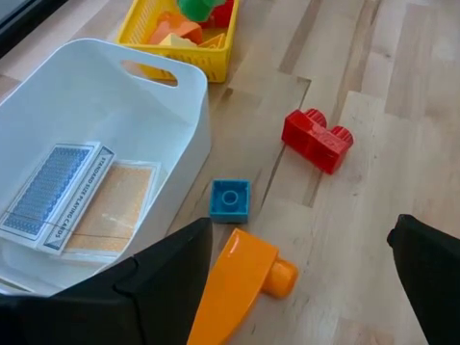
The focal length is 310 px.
In which direction, leftward or rightward from the camera, would a sideways sweep of the small blue block near (229, 199) bring it into contact with the red block near (321, 144)?
(a) leftward (b) rightward
b
Sweeping the red block near (321, 144) farther from the small blue block near (229, 199): fingers go on which side of the red block near (321, 144), left or right, in the camera view?
(a) right (b) left
b
If the photo were rotated 360 degrees, which side would the white tray near (80, 102) end up on, left or right?
(a) left (b) right
a
